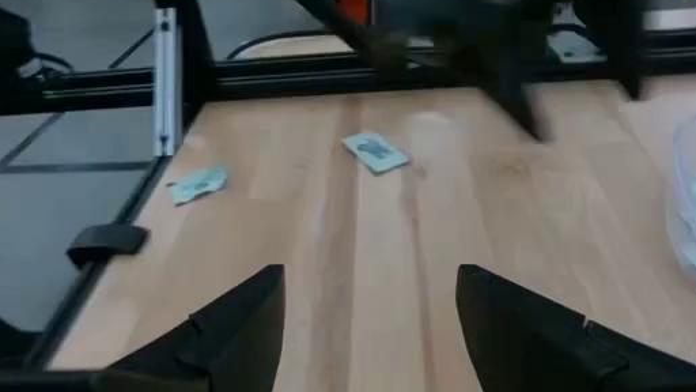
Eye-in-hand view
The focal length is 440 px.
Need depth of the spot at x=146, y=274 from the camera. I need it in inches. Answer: 12.1 inches.
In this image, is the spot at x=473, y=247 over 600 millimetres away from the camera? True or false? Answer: False.
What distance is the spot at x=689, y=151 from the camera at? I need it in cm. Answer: 36.7 centimetres.
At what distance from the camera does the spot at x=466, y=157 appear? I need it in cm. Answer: 38.7 centimetres.
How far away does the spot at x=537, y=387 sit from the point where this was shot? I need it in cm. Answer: 7.3 centimetres.
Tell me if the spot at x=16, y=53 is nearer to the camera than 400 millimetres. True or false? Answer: False.
